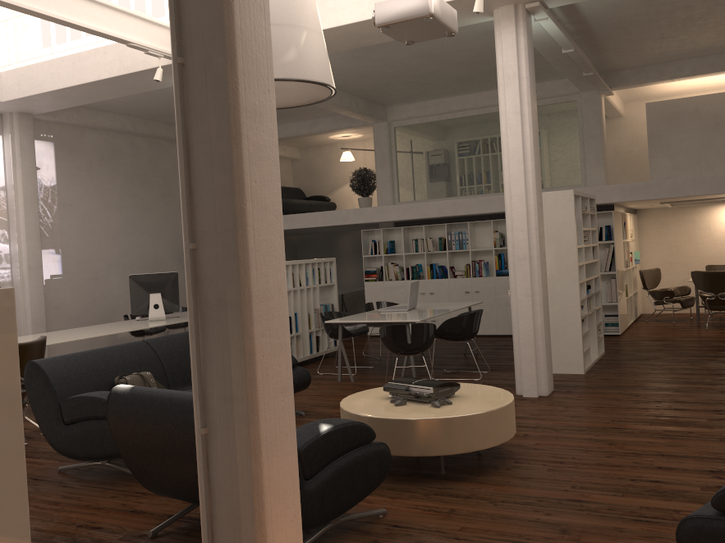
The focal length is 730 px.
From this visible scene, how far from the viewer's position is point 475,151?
1629cm

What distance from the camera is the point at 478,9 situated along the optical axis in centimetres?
820

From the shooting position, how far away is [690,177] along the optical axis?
13.4 m

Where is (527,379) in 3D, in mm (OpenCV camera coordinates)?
(2104, 1376, 9363)

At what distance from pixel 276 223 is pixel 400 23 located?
335cm

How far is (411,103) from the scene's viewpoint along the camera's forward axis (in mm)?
16724

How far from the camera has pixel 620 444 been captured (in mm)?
7024

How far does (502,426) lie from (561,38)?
21.8 ft

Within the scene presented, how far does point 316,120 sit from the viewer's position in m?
17.8

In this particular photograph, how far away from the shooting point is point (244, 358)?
11.9 ft

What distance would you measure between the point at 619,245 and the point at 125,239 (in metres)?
10.7

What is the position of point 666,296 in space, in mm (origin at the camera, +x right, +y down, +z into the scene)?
(6730, 552, 16297)

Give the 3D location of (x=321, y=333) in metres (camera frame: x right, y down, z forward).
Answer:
(-0.77, 1.16, 13.62)

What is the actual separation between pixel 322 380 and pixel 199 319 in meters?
7.93

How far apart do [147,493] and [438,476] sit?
8.31ft

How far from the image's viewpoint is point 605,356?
12226 mm

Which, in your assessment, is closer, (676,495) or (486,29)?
(676,495)

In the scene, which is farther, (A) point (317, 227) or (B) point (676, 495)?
(A) point (317, 227)

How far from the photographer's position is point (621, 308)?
1489cm

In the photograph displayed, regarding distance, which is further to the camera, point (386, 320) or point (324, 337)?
point (324, 337)

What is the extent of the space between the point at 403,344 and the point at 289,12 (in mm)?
4608

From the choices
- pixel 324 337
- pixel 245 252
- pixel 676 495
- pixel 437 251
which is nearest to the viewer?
pixel 245 252

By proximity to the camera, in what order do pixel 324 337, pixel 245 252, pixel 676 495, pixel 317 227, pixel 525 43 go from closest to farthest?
pixel 245 252 < pixel 676 495 < pixel 525 43 < pixel 324 337 < pixel 317 227
